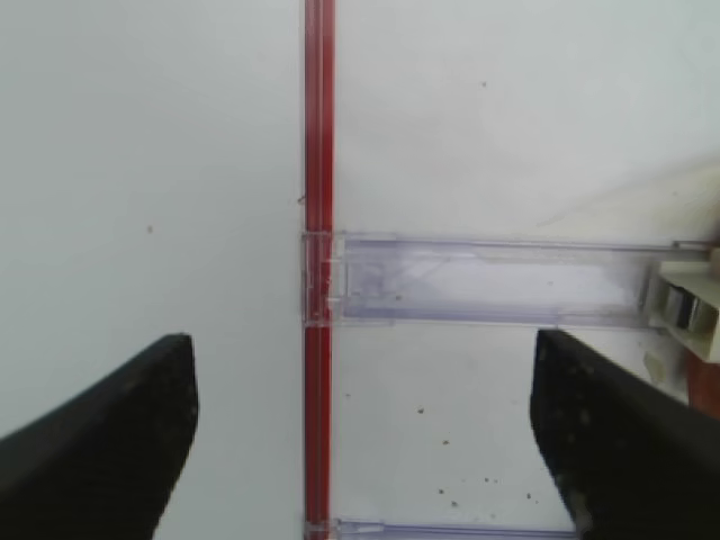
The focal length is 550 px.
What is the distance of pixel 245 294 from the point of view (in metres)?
0.224

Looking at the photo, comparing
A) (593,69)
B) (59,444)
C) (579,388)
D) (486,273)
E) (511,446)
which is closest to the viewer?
(59,444)

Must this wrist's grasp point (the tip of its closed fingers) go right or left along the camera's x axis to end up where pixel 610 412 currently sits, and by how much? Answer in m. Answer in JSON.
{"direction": "right", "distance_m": 0.038}

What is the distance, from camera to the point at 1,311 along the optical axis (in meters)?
0.229

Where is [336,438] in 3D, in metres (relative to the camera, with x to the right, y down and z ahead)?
(-0.011, 0.085, 0.243)

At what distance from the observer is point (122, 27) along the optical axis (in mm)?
194

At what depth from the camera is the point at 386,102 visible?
0.199 metres

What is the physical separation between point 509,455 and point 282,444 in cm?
9.9

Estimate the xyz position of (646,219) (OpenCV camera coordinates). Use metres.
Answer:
(0.107, -0.009, 0.208)

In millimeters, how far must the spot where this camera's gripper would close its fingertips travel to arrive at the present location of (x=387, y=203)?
100

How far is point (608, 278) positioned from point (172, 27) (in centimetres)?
18.6

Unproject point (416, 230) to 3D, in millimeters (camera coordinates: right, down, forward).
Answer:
(22, -5, 213)

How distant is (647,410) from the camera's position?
0.083m

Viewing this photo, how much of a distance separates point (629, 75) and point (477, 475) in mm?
175

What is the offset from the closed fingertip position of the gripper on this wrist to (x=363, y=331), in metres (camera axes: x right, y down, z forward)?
(0.000, 0.008, 0.106)

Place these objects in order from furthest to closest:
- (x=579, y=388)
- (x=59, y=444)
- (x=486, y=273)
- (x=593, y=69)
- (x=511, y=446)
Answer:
(x=511, y=446)
(x=486, y=273)
(x=593, y=69)
(x=579, y=388)
(x=59, y=444)

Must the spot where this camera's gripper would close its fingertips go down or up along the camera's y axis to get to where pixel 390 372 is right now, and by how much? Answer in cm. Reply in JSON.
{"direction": "down", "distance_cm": 2.6}

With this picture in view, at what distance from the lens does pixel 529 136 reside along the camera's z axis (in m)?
0.201

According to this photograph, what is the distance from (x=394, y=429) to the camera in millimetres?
241

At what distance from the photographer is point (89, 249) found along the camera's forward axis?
220mm

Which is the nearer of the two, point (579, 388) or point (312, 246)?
point (579, 388)

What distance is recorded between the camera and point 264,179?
20.9 cm

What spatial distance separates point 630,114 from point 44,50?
20.9cm

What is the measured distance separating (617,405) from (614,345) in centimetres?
15.3

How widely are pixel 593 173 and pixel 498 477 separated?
0.453 ft

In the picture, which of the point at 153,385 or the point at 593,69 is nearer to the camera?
the point at 153,385
